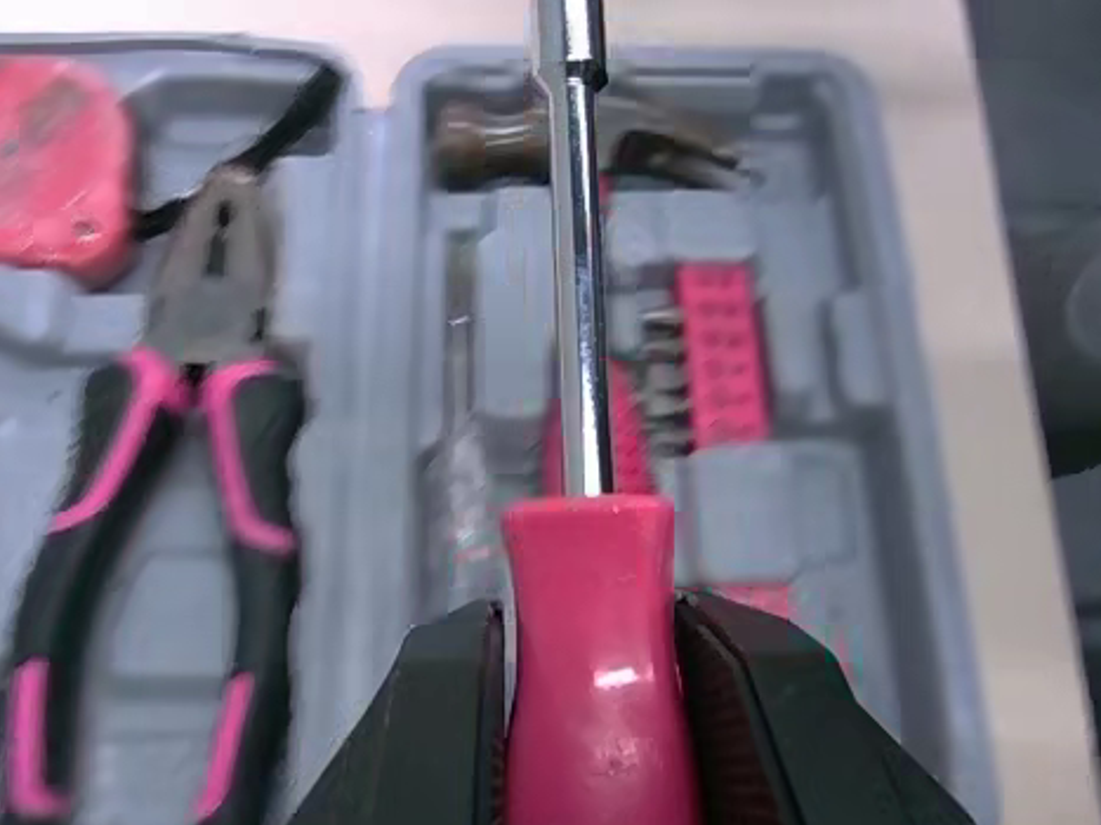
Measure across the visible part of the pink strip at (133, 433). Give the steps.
Real span ≈ 3.7 cm
Edge pixels: (101, 509), (166, 358)
Apparent span = √((166 − 101)² + (509 − 358)²) = 164 px
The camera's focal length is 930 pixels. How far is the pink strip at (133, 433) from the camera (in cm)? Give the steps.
Depth = focal length × real span ÷ apparent span = 930 × 3.7 ÷ 164 = 21.0 cm
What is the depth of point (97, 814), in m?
0.183
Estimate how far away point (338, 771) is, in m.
0.067
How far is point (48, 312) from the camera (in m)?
0.213
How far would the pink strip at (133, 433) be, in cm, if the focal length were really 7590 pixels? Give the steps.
Depth = focal length × real span ÷ apparent span = 7590 × 3.7 ÷ 164 = 171.2 cm
